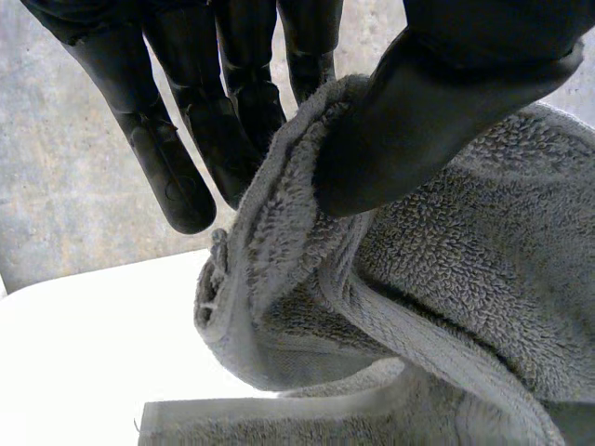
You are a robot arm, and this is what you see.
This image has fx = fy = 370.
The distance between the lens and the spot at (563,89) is 33.2 inches.
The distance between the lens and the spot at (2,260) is 22.2 inches.
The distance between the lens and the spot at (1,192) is 21.5 inches.
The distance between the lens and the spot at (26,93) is 20.9 inches.
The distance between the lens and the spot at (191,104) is 5.0 inches.
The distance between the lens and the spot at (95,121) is 22.2 inches.
